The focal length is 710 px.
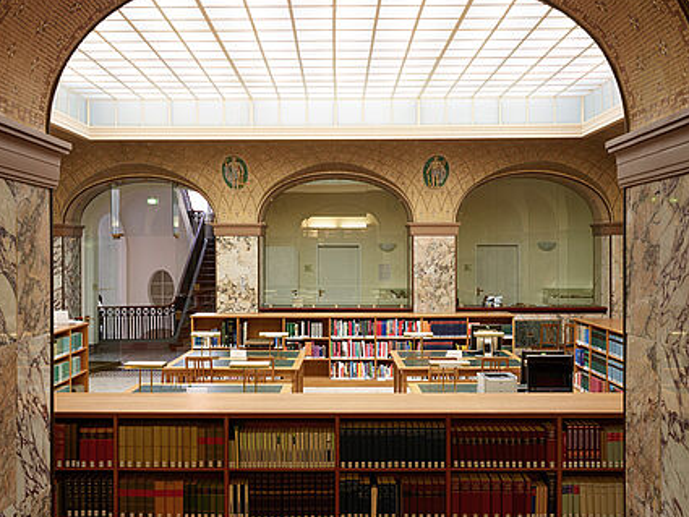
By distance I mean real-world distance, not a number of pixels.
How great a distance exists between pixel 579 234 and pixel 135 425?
14.2 metres

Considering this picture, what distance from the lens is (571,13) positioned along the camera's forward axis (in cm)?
390

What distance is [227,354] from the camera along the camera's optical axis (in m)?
10.4

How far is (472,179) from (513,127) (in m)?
1.42

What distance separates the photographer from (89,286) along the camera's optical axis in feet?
59.4

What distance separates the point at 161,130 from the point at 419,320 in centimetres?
546

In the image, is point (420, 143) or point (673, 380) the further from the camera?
point (420, 143)

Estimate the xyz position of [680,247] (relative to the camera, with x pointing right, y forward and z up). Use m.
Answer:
(1.57, 3.31, 0.05)

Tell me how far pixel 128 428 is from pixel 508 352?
7711 millimetres

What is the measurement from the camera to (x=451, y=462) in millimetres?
4844

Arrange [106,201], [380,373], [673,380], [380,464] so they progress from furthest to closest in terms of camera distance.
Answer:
[106,201], [380,373], [380,464], [673,380]

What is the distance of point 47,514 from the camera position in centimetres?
391

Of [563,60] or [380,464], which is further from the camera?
[563,60]

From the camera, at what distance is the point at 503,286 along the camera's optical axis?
17.6 m

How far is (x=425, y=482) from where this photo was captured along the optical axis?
4869 millimetres

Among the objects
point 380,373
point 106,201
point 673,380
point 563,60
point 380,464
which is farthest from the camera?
point 106,201

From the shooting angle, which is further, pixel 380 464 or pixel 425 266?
pixel 425 266

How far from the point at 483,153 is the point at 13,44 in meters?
10.3

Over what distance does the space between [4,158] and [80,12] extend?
3.02 ft

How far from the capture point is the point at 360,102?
11.8m

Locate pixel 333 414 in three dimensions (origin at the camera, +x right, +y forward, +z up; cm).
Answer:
(-8, 481, -105)

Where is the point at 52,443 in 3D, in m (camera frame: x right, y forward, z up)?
(-1.65, 4.00, -1.04)

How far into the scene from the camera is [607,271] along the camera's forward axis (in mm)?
13172
